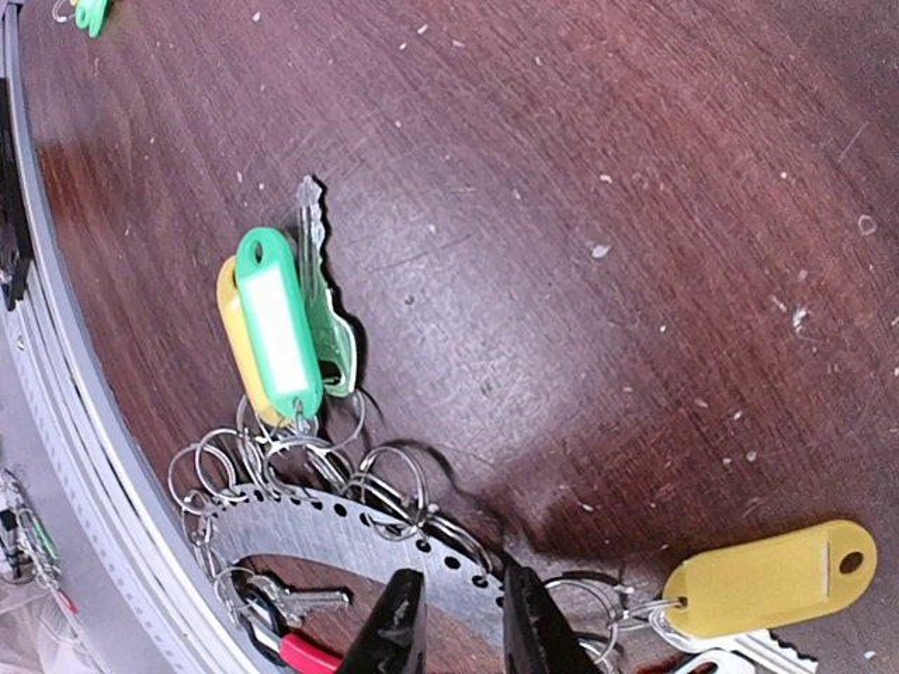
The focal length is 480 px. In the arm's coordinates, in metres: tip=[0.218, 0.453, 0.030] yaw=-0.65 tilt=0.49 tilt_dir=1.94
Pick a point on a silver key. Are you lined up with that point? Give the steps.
Silver key: at (760, 646)
Where the gripper would land: (488, 554)
Offset right in the picture ≈ 0.070 m
Offset up in the picture ≈ -0.020 m
Picture right, in the arm's axes = (cos(yaw), sin(yaw)) = (cos(-0.65), sin(-0.65)) = (0.796, -0.605)
Picture up, in the arm's axes = (-sin(yaw), cos(yaw)) = (0.605, 0.796)
Move = offset right × picture right + offset up × picture up = 0.070 × (0.796, -0.605) + (-0.020) × (0.605, 0.796) = (0.044, -0.058) m
New position = tip + move = (0.218, 0.453) + (0.044, -0.058) = (0.262, 0.395) m
Distance to move = √(0.044² + (-0.058)²) = 0.073 m
Lined up (within 0.02 m)? 0.073 ≥ 0.02, so no
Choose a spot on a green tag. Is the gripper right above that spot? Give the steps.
Green tag: at (267, 273)
Where the gripper would land: (488, 554)
Offset right in the picture ≈ -0.052 m
Offset up in the picture ≈ 0.067 m
Picture right, in the arm's axes = (cos(yaw), sin(yaw)) = (cos(-0.65), sin(-0.65)) = (0.796, -0.605)
Picture up, in the arm's axes = (-sin(yaw), cos(yaw)) = (0.605, 0.796)
Move = offset right × picture right + offset up × picture up = -0.052 × (0.796, -0.605) + 0.067 × (0.605, 0.796) = (-0.001, 0.085) m
New position = tip + move = (0.218, 0.453) + (-0.001, 0.085) = (0.217, 0.538) m
Distance to move = √((-0.001)² + 0.085²) = 0.085 m
Lined up (within 0.02 m)? 0.085 ≥ 0.02, so no
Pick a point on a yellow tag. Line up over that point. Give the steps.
Yellow tag: at (797, 576)
Where the gripper would land: (488, 554)
Offset right in the picture ≈ 0.070 m
Offset up in the picture ≈ 0.005 m (as if seen from straight overhead; perspective puts the point's pixel below the landing spot)
Picture right, in the arm's axes = (cos(yaw), sin(yaw)) = (cos(-0.65), sin(-0.65)) = (0.796, -0.605)
Picture up, in the arm's axes = (-sin(yaw), cos(yaw)) = (0.605, 0.796)
Move = offset right × picture right + offset up × picture up = 0.070 × (0.796, -0.605) + 0.005 × (0.605, 0.796) = (0.059, -0.038) m
New position = tip + move = (0.218, 0.453) + (0.059, -0.038) = (0.277, 0.415) m
Distance to move = √(0.059² + (-0.038)²) = 0.070 m
Lined up before moving (within 0.02 m)? 0.070 ≥ 0.02, so no
